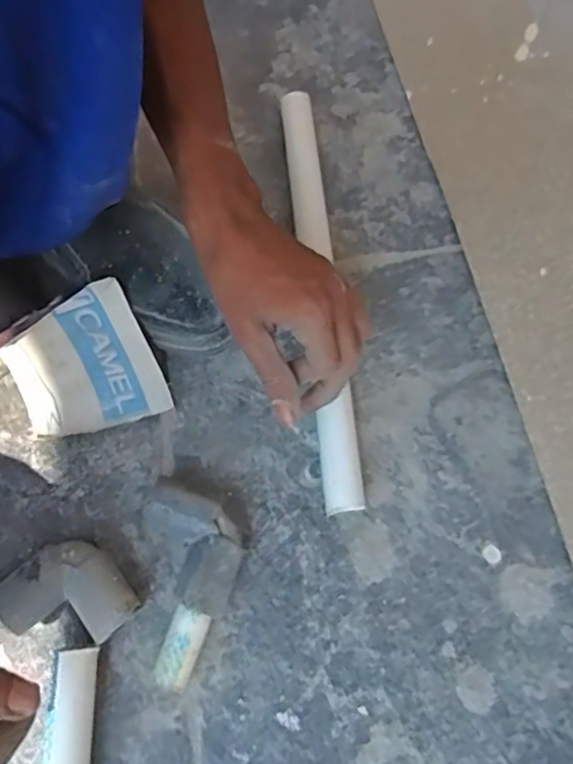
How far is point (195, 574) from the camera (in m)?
0.372
